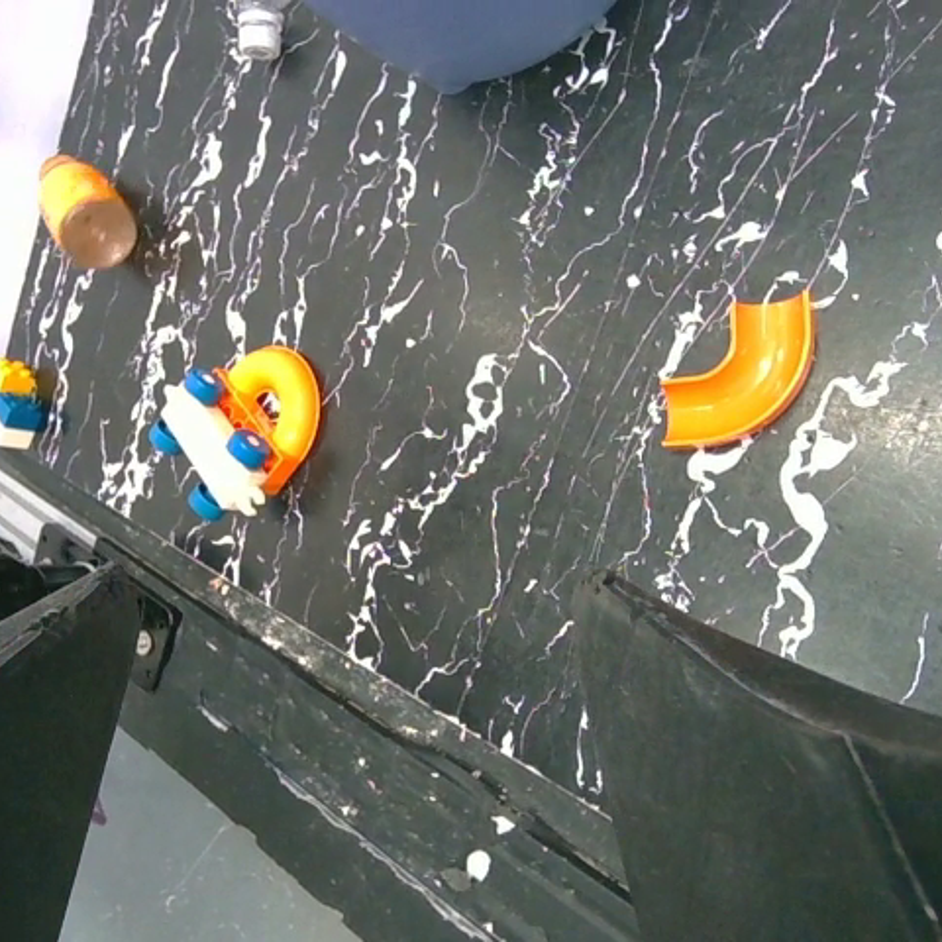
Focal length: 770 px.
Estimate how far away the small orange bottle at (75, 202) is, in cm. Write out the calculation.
Physical size ≈ 10.3 cm
Opposite edges: (45, 161), (120, 262)
Apparent size = √((120 - 45)² + (262 - 161)²) = 126 px
Distance from the camera = focal length · physical size / apparent size = 770 · 10.3 / 126 = 62.9 cm
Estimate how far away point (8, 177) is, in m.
0.759
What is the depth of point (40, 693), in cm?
10.9
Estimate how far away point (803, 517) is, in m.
0.337
